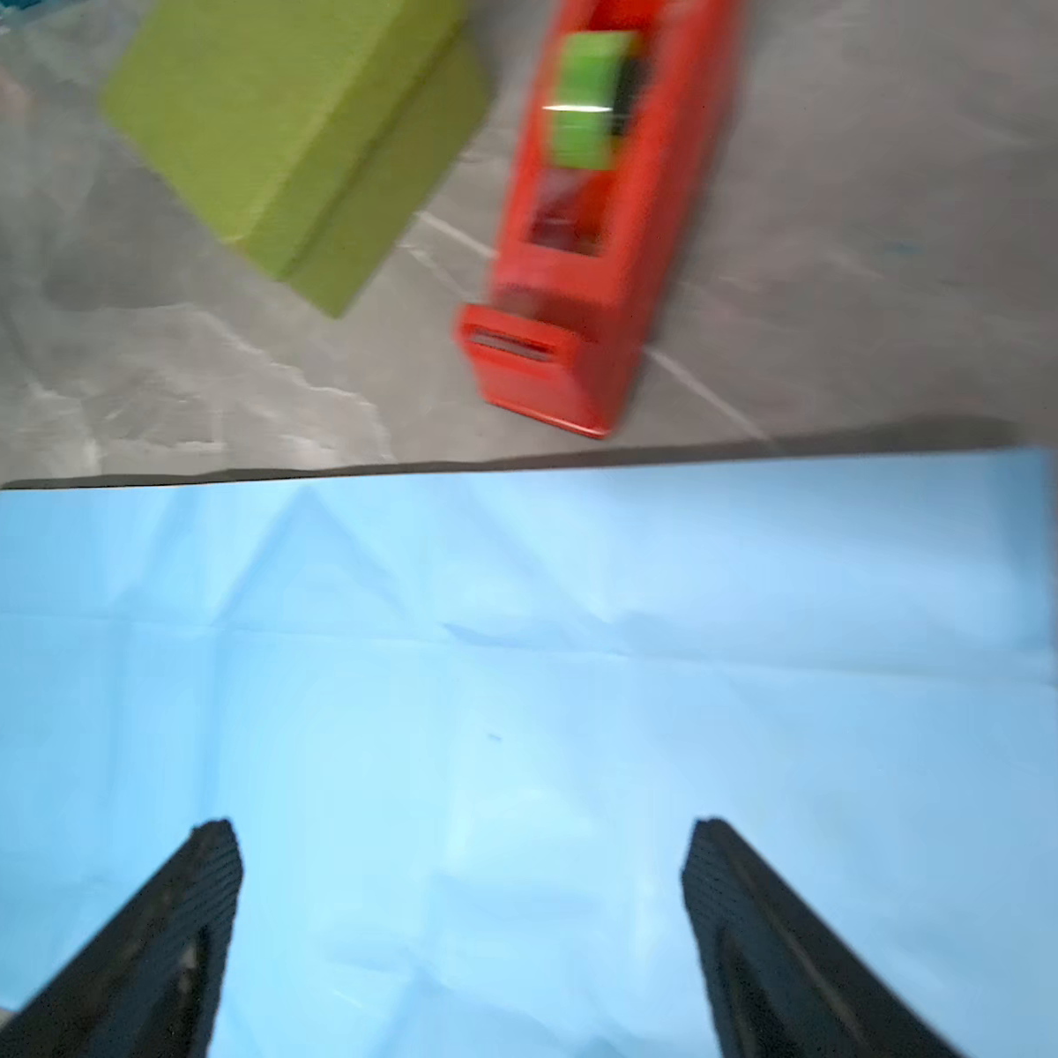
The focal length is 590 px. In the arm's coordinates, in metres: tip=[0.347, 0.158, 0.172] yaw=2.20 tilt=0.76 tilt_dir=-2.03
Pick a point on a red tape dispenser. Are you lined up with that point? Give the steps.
Red tape dispenser: pixel (639, 60)
Going straight down, the gripper lands at: (611, 716)
Gap right in the picture: about 0.032 m
Gap up in the picture: about 0.203 m
Picture right, in the arm's axes = (cos(yaw), sin(yaw)) = (cos(2.20), sin(2.20)) = (-0.589, 0.808)
Picture up, in the arm's axes = (-sin(yaw), cos(yaw)) = (-0.808, -0.589)
Move = gap right * picture right + gap up * picture up = 0.032 * (-0.589, 0.808) + 0.203 * (-0.808, -0.589) = (-0.183, -0.094) m
Target = tip + move = (0.347, 0.158) + (-0.183, -0.094) = (0.164, 0.064) m
Distance to move = sqrt((-0.183)^2 + (-0.094)^2) = 0.206 m
Lined up (within 0.02 m)? 0.206 >= 0.02, so no
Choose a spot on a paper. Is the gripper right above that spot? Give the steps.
Paper: pixel (462, 677)
Going straight down, the gripper lands at: (611, 716)
Gap right in the picture: about -0.064 m
Gap up in the picture: about 0.013 m
Picture right, in the arm's axes = (cos(yaw), sin(yaw)) = (cos(2.20), sin(2.20)) = (-0.589, 0.808)
Picture up, in the arm's axes = (-sin(yaw), cos(yaw)) = (-0.808, -0.589)
Move = gap right * picture right + gap up * picture up = -0.064 * (-0.589, 0.808) + 0.013 * (-0.808, -0.589) = (0.027, -0.059) m
Target = tip + move = (0.347, 0.158) + (0.027, -0.059) = (0.374, 0.099) m
Distance to move = sqrt(0.027^2 + (-0.059)^2) = 0.065 m
Lined up (within 0.02 m)? 0.065 >= 0.02, so no
